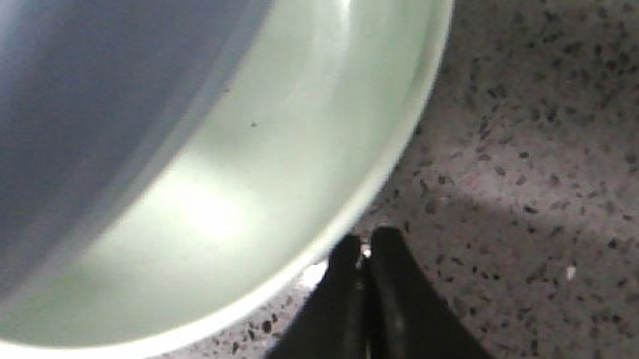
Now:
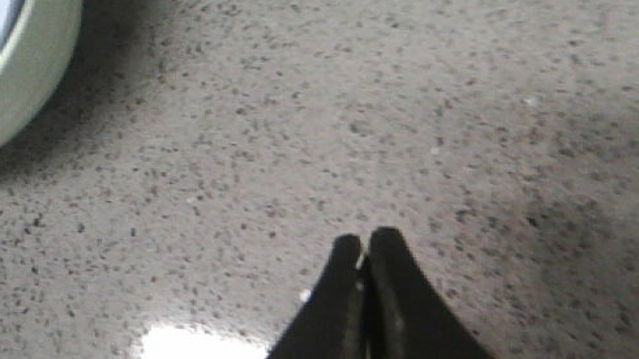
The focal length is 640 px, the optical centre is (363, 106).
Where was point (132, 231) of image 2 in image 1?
out of view
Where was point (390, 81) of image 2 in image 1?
out of view
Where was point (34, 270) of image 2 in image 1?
out of view
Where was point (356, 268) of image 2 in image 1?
on the gripper
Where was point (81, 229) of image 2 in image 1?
out of view
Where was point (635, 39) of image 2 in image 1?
out of view
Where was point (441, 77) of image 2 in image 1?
out of view
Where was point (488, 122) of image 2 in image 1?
out of view
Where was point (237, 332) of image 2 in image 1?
out of view
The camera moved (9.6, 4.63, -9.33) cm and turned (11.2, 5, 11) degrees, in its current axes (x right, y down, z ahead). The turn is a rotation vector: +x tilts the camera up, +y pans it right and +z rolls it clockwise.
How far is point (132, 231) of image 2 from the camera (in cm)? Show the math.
Match in image 1: out of view, so can't triangulate
Depth: about 22.6 cm
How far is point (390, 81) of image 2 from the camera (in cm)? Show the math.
Match in image 1: out of view, so can't triangulate
Depth: about 22.4 cm
